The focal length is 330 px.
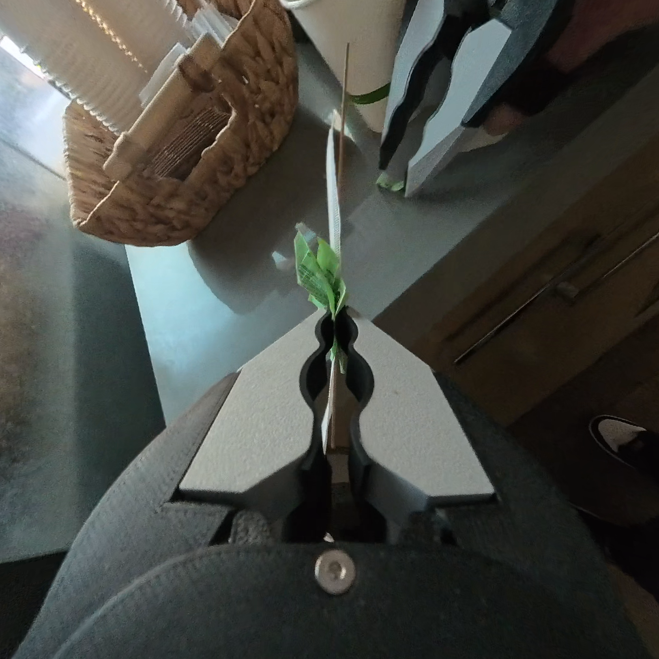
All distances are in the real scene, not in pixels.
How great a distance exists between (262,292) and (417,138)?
0.177 m

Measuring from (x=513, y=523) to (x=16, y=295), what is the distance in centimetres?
55.9

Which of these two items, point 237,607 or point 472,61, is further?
point 472,61

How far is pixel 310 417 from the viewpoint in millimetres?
79

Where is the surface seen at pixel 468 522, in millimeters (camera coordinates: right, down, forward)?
(25, 35, 57)

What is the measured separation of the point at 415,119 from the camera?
0.262 metres

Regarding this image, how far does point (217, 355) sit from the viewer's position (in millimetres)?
305

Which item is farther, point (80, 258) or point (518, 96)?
point (80, 258)

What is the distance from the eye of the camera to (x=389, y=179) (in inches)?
10.19

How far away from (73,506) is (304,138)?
0.416 meters

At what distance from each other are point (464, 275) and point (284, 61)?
9.00 inches

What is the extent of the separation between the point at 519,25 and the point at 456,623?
0.202 metres

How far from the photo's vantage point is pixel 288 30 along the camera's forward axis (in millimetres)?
277

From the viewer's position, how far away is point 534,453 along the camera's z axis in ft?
3.296

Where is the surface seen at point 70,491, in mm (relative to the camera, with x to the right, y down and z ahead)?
(-235, 149, 299)

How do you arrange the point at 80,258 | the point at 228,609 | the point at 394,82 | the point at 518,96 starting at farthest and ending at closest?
the point at 80,258, the point at 394,82, the point at 518,96, the point at 228,609

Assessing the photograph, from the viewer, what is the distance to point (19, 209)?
54.9cm

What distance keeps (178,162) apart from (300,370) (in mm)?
297

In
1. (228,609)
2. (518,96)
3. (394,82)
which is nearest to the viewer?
(228,609)

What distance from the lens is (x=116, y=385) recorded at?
42.9cm

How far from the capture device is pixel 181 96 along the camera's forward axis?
0.247 m

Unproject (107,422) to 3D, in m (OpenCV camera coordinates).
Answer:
(-0.254, 0.109, 0.379)
